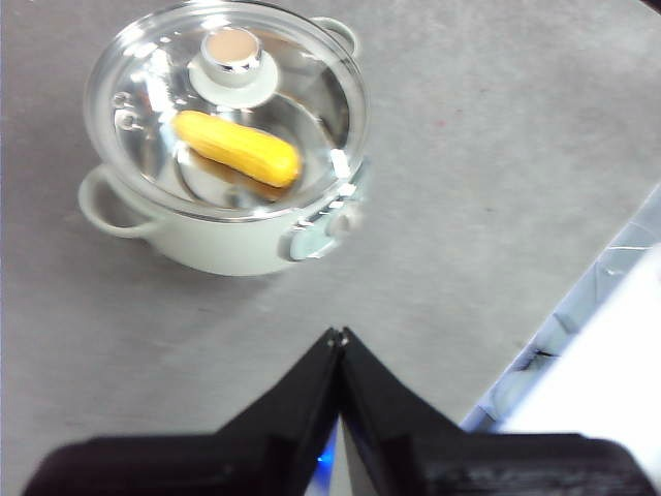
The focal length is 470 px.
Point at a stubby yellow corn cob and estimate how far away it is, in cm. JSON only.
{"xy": [253, 152], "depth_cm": 44.0}
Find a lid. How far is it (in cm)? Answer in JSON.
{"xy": [251, 64], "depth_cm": 36.1}
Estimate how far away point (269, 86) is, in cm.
38.3
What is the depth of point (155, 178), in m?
0.410
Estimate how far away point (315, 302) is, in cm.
49.1
